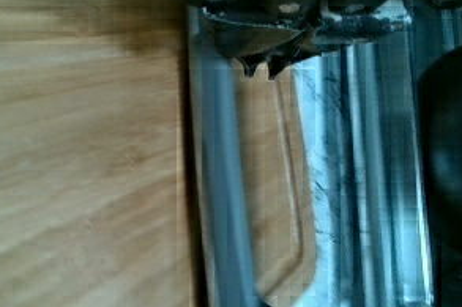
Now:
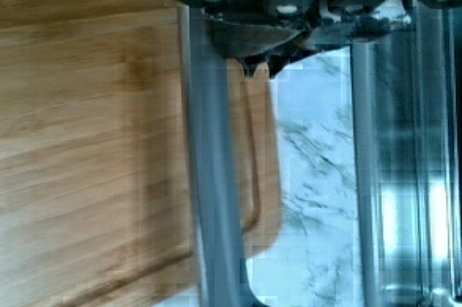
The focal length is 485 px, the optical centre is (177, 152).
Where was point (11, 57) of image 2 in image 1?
[110, 73]
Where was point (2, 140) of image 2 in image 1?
[107, 180]
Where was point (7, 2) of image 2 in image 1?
[102, 3]
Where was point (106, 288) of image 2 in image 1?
out of view
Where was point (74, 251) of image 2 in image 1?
out of view
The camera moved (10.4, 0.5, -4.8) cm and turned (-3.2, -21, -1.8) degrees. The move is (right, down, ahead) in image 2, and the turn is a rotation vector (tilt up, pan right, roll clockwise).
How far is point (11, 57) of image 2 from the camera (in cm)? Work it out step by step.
Match in image 1: (110, 73)
Lens distortion: small
Without the rotation = (110, 73) rotated by (3.2, 21, 1.8) degrees = (294, 44)
Parallax in x = 294 - 11 = 283 px
Pixels from centre = 294 - 177 = 117 px
Depth = (focal length * move right - pixels from centre * move ahead) / parallax = (485 * 10.4 - 117 * (-4.8)) / 283 = (5044 - (-561.6)) / 283 = 5605.6 / 283 = 19.8 cm
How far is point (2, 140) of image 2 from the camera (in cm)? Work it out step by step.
Match in image 1: (107, 180)
Lens distortion: small
Without the rotation = (107, 180) rotated by (3.2, 21, 1.8) degrees = (287, 153)
Parallax in x = 287 - 2 = 285 px
Pixels from centre = 287 - 177 = 110 px
Depth = (focal length * move right - pixels from centre * move ahead) / parallax = (485 * 10.4 - 110 * (-4.8)) / 285 = (5044 - (-528)) / 285 = 5572 / 285 = 19.6 cm
